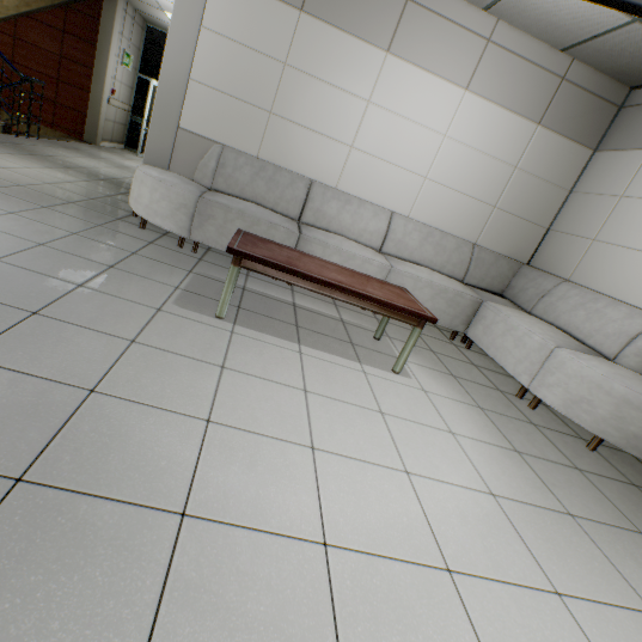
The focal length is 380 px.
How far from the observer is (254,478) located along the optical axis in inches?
58.0

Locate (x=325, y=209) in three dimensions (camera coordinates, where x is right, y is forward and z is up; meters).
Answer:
(0.04, 4.56, 1.31)

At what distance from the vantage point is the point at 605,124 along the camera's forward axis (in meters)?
4.82

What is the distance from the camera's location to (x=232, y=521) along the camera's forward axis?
1.26 metres

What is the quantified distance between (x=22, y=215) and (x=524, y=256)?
18.7 feet

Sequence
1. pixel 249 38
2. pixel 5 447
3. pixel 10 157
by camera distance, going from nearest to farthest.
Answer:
1. pixel 5 447
2. pixel 249 38
3. pixel 10 157

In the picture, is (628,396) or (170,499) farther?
(628,396)

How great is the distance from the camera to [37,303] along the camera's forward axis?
200 cm

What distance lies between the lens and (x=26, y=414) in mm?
1322

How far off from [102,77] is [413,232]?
8.86 m

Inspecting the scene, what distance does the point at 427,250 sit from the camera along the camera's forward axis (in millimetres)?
4870

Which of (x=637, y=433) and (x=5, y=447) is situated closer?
(x=5, y=447)

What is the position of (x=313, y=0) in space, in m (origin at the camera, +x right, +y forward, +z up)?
(-0.09, 4.02, 3.31)

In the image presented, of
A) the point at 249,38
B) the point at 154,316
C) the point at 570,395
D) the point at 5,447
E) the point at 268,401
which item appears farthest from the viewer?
the point at 249,38

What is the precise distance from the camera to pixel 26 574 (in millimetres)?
897

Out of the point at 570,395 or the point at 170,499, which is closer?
the point at 170,499

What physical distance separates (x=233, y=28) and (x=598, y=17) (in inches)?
136

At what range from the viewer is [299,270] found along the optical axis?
103 inches

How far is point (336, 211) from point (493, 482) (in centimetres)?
338

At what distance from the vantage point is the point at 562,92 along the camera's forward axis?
15.2 ft

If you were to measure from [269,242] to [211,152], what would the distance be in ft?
6.07

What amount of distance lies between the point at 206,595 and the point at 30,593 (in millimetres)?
423

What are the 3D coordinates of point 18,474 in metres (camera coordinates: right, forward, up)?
(-0.93, 1.11, -0.47)
